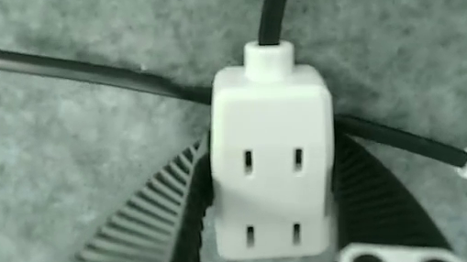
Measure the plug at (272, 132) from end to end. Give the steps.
Physical size: about 5.2 cm
Endpoints: (272, 46), (272, 256)
Apparent size = 256 - 46 = 210 px
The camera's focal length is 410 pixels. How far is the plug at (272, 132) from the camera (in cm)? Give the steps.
Distance from the camera = focal length * physical size / apparent size = 410 * 5.2 / 210 = 10.2 cm
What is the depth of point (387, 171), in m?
0.098
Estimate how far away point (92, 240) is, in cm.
7.9
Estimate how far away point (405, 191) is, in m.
0.091
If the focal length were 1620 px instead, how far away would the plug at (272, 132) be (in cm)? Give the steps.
Distance from the camera = focal length * physical size / apparent size = 1620 * 5.2 / 210 = 40.1 cm
